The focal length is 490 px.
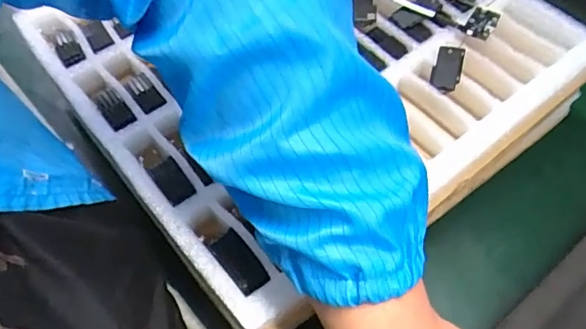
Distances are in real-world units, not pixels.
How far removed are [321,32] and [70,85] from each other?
0.865ft

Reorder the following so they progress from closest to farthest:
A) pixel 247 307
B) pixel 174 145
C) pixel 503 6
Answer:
pixel 247 307 < pixel 174 145 < pixel 503 6

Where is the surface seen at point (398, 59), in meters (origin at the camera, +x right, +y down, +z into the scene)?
(0.082, -0.081, 0.383)

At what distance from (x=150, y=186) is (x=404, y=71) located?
204 mm

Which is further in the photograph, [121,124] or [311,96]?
[121,124]

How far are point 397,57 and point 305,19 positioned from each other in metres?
0.21

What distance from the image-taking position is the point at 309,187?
0.21 metres

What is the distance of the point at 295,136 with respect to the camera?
20.4 centimetres

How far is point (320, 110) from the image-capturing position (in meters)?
0.20

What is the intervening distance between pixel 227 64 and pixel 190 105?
3.1 centimetres

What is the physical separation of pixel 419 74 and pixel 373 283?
0.21 metres

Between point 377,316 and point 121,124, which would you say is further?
point 121,124

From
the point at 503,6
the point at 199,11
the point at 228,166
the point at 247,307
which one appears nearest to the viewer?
the point at 199,11

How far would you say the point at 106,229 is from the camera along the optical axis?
12.42 inches

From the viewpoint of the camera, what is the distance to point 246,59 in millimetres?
195

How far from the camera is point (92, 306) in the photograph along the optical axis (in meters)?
0.26

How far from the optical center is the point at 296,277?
0.23 m

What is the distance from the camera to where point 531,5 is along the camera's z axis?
0.41m

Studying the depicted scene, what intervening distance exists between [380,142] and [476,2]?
26.0cm

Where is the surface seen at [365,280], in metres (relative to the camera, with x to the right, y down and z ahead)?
(0.032, 0.050, 0.212)

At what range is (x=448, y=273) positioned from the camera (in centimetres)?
36.5

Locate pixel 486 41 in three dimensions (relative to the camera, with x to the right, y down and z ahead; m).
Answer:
(0.151, -0.096, 0.387)

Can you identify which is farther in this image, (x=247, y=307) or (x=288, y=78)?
(x=247, y=307)
